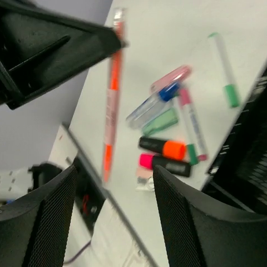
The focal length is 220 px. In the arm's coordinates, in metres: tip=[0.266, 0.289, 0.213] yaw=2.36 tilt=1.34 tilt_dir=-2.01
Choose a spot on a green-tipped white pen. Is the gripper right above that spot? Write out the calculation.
Green-tipped white pen: at (224, 69)
Spot straight below the gripper: (251, 178)
Offset right in the image ≈ -0.012 m
Offset up in the image ≈ 0.154 m
Image right, in the arm's axes = (cos(yaw), sin(yaw)) = (cos(2.36), sin(2.36)) = (-0.710, 0.704)
Image up, in the arm's axes = (-sin(yaw), cos(yaw)) = (-0.704, -0.710)
Move = offset right * image right + offset up * image up = -0.012 * (-0.710, 0.704) + 0.154 * (-0.704, -0.710) = (-0.100, -0.118) m
New position = tip + move = (0.266, 0.289) + (-0.100, -0.118) = (0.166, 0.171) m
Length of the move = sqrt((-0.100)^2 + (-0.118)^2) = 0.155 m
Lined up (within 0.02 m)? 0.155 >= 0.02, so no
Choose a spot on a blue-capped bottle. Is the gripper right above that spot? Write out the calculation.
Blue-capped bottle: at (154, 105)
Spot straight below the gripper: (251, 178)
Offset right in the image ≈ -0.131 m
Offset up in the image ≈ 0.138 m
Image right, in the arm's axes = (cos(yaw), sin(yaw)) = (cos(2.36), sin(2.36)) = (-0.710, 0.704)
Image up, in the arm's axes = (-sin(yaw), cos(yaw)) = (-0.704, -0.710)
Move = offset right * image right + offset up * image up = -0.131 * (-0.710, 0.704) + 0.138 * (-0.704, -0.710) = (-0.004, -0.190) m
New position = tip + move = (0.266, 0.289) + (-0.004, -0.190) = (0.262, 0.099) m
Length of the move = sqrt((-0.004)^2 + (-0.190)^2) = 0.190 m
Lined up (within 0.02 m)? 0.190 >= 0.02, so no
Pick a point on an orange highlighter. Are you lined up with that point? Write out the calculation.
Orange highlighter: at (164, 147)
Spot straight below the gripper: (251, 178)
Offset right in the image ≈ -0.121 m
Offset up in the image ≈ 0.061 m
Image right, in the arm's axes = (cos(yaw), sin(yaw)) = (cos(2.36), sin(2.36)) = (-0.710, 0.704)
Image up, in the arm's axes = (-sin(yaw), cos(yaw)) = (-0.704, -0.710)
Move = offset right * image right + offset up * image up = -0.121 * (-0.710, 0.704) + 0.061 * (-0.704, -0.710) = (0.043, -0.128) m
New position = tip + move = (0.266, 0.289) + (0.043, -0.128) = (0.309, 0.161) m
Length of the move = sqrt(0.043^2 + (-0.128)^2) = 0.135 m
Lined up (within 0.02 m)? 0.135 >= 0.02, so no
